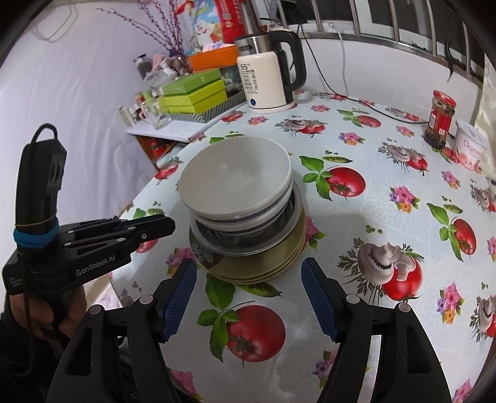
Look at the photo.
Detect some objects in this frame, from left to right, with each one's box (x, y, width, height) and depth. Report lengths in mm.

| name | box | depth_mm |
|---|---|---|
| glass jar | [141, 100, 30, 30] | 668 |
| green box | [161, 69, 60, 26] | 477 |
| green box | [163, 79, 62, 28] | 518 |
| green box | [168, 90, 59, 23] | 558 |
| white bowl | [179, 136, 113, 84] | 199 |
| orange box | [188, 45, 50, 27] | 516 |
| beige plate | [189, 208, 117, 74] | 195 |
| stainless steel bowl | [190, 182, 112, 74] | 179 |
| white bowl | [192, 181, 101, 51] | 157 |
| white electric kettle | [235, 30, 72, 83] | 373 |

